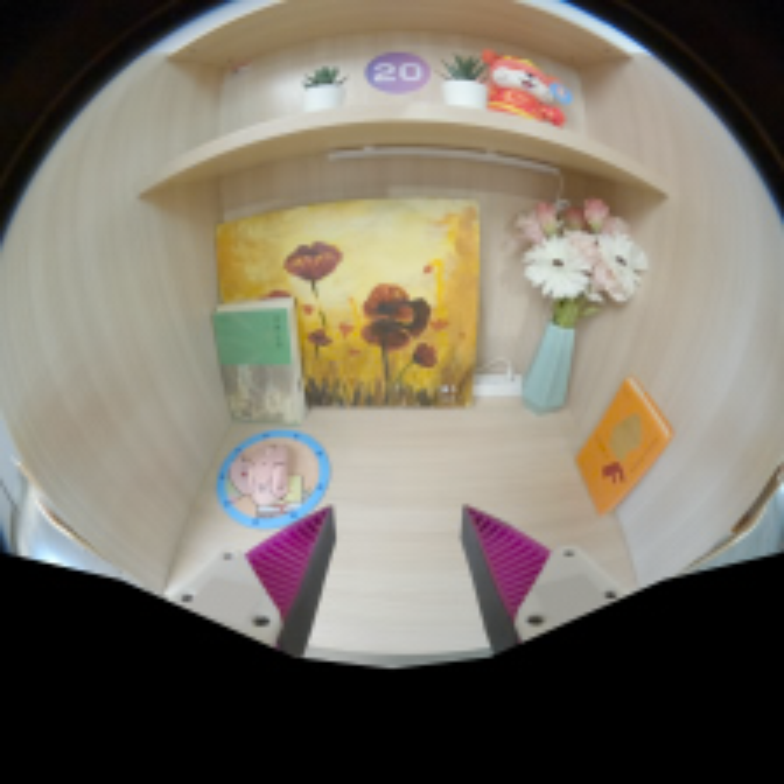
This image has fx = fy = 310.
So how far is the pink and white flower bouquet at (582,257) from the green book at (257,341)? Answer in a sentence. I get 57 cm.
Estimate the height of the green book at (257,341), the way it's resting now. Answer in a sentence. It's 23 cm tall.
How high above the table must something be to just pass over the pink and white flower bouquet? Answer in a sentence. Its top is 41 cm up.
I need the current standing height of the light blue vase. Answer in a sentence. I'd say 19 cm.
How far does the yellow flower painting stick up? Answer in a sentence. I'd say 38 cm.
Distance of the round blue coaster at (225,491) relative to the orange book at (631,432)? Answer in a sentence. My estimate is 67 cm.
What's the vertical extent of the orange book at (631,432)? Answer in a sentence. I'd say 19 cm.
